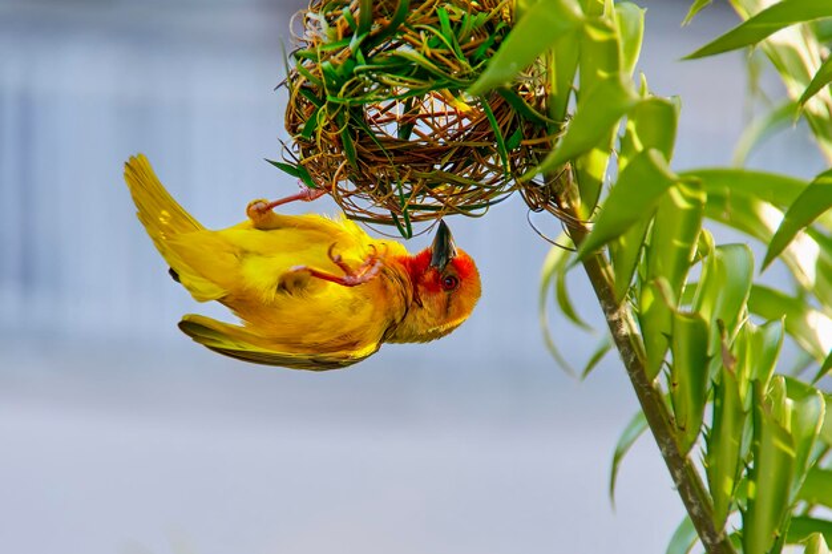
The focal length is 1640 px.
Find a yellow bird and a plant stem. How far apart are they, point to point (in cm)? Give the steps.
Yellow bird: at (303, 282), depth ≈ 62.2 cm
Plant stem: at (653, 399), depth ≈ 54.3 cm
Difference across the image ≈ 12.7 cm
Depth difference = 62.2 - 54.3 = 7.9 cm
Total distance = √(difference across the image² + depth difference²) = √(12.7² + 7.9²) = 15.0 cm
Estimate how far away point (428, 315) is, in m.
0.629
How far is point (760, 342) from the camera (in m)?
0.553
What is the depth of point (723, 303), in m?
0.544
